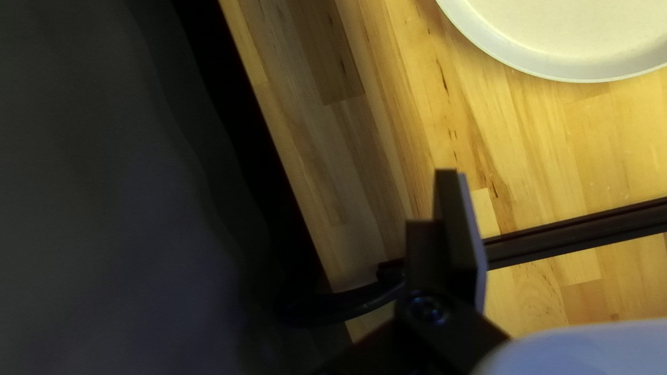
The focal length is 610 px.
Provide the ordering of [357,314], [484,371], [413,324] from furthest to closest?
[357,314] > [413,324] > [484,371]

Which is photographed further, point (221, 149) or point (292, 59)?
point (221, 149)

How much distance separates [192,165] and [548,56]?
33.1 centimetres

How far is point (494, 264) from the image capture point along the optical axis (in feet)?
1.609

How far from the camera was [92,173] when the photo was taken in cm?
45.7

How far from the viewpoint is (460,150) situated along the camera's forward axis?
0.469 m

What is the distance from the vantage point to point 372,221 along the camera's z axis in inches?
19.86

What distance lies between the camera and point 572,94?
437mm

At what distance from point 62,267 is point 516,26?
34.7cm

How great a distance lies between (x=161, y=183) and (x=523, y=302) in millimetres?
323

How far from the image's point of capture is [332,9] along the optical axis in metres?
0.449

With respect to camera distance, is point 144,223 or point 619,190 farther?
point 144,223

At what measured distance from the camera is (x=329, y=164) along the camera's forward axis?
0.493 meters

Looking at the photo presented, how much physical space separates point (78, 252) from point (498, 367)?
0.398 m

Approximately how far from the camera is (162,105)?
1.838 feet

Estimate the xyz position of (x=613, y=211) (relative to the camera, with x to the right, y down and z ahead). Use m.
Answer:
(0.221, 0.019, 0.463)

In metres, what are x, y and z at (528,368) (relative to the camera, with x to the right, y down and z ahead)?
(0.024, 0.022, 0.072)

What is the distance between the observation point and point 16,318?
0.368 metres

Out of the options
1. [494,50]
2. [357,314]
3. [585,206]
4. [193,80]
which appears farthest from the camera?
[193,80]

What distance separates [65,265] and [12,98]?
111 millimetres

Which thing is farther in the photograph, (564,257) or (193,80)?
(193,80)

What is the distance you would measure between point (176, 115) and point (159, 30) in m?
0.082

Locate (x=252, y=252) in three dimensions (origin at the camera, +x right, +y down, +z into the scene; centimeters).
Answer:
(-8.3, 6.7, 64.0)
